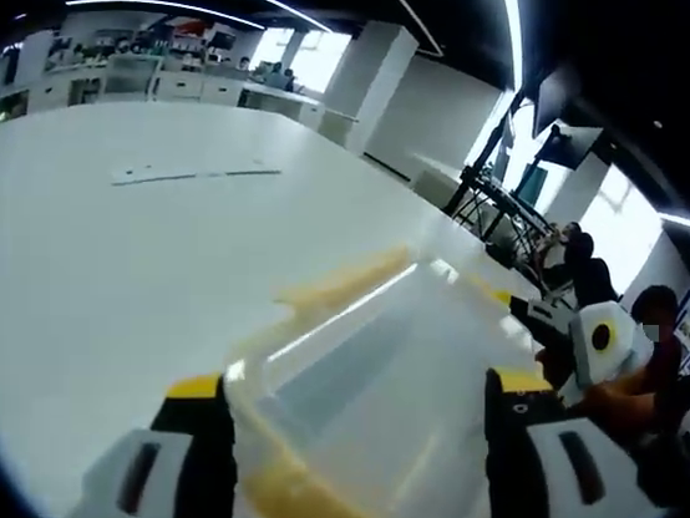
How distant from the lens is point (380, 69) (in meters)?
3.356

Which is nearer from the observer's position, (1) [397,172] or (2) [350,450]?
(2) [350,450]

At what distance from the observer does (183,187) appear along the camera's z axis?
30.2 cm

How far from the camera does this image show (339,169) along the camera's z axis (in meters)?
0.653

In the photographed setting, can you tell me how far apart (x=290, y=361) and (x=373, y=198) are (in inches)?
18.15

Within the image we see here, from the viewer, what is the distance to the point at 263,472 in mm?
107

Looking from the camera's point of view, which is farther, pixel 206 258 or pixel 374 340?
pixel 206 258

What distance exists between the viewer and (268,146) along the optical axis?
0.583 meters

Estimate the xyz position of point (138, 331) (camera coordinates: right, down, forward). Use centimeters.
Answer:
(-14.9, 5.3, 14.1)

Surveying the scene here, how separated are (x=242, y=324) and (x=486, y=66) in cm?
520.1

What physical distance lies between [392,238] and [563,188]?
5045mm

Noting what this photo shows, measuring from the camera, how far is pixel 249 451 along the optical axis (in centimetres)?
11.0

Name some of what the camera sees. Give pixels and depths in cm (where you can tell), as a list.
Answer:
- white table (100, 280)
- lid (374, 367): 18.4 cm

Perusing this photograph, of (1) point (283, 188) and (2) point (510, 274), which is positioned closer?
(1) point (283, 188)

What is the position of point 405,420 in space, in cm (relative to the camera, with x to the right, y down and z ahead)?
(4.1, 11.2, 15.4)

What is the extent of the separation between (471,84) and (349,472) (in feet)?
18.048

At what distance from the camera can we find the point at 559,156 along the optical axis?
1104 millimetres

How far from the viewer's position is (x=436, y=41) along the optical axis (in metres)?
3.185
